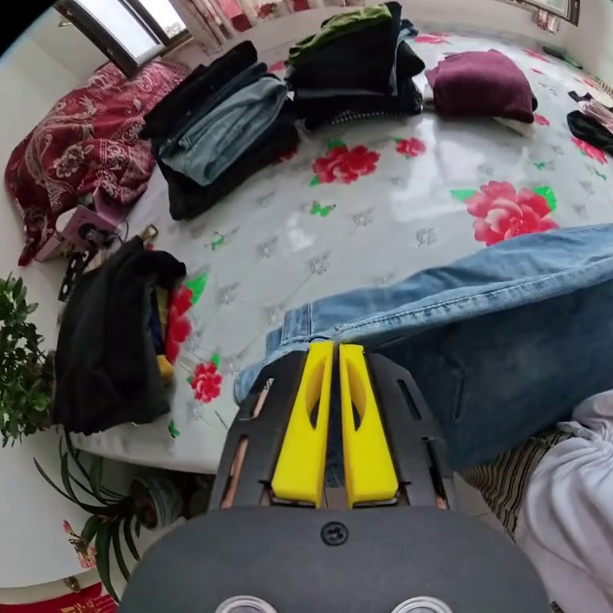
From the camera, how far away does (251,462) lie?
0.063m

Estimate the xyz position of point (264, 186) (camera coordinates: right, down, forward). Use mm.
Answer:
(-99, -271, 525)

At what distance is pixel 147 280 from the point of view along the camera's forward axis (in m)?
0.429

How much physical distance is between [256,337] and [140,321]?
0.212 meters

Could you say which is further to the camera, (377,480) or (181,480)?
(181,480)

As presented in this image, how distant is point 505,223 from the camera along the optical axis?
0.315m

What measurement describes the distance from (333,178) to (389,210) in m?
0.147

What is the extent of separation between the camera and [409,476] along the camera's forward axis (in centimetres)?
5.4

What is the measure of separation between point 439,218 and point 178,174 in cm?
57.0

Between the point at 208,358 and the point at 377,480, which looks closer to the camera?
the point at 377,480

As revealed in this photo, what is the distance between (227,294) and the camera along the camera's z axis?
1.491 ft

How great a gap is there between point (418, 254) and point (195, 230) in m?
0.498

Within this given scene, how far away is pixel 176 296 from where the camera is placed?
1.661 feet

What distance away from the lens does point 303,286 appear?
0.403 m

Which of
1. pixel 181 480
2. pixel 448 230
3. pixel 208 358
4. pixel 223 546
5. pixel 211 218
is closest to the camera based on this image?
pixel 223 546

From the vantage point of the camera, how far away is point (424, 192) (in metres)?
0.386

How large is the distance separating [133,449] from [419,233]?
2.448ft

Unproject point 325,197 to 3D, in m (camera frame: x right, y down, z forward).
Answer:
(0.032, -0.212, 0.454)

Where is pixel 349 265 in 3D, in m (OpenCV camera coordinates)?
(0.068, -0.066, 0.387)

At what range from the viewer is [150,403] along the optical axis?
357mm

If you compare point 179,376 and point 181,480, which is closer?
point 179,376

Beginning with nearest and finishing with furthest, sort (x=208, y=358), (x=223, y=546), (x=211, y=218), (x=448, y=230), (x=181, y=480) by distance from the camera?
(x=223, y=546) → (x=448, y=230) → (x=208, y=358) → (x=211, y=218) → (x=181, y=480)

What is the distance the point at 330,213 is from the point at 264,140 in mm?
283
